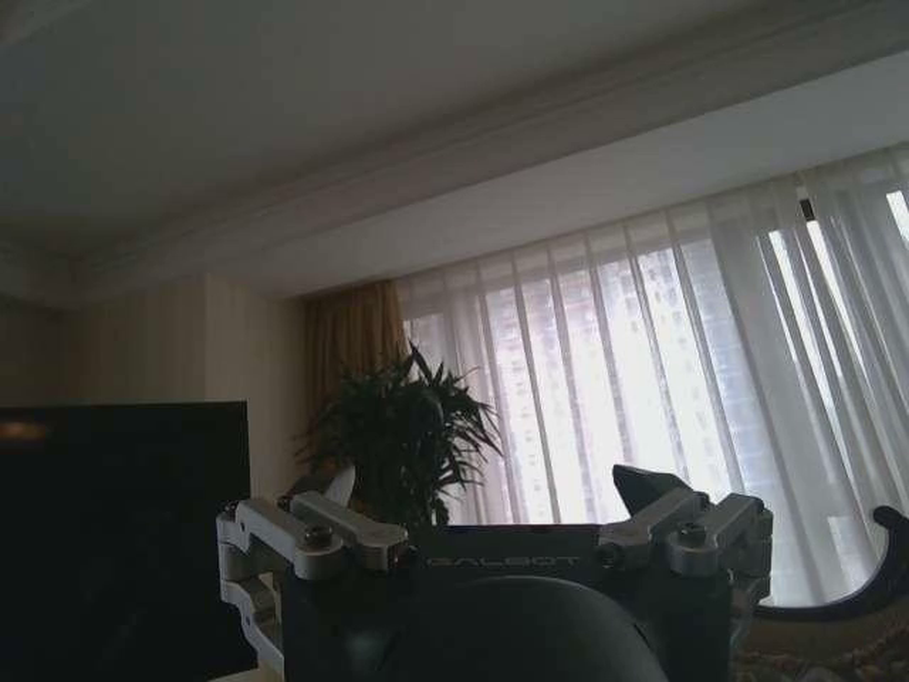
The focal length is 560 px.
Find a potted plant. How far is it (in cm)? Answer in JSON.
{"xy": [404, 434], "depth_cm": 193.5}
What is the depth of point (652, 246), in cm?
263.7
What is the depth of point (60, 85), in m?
1.585
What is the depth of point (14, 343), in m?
2.396
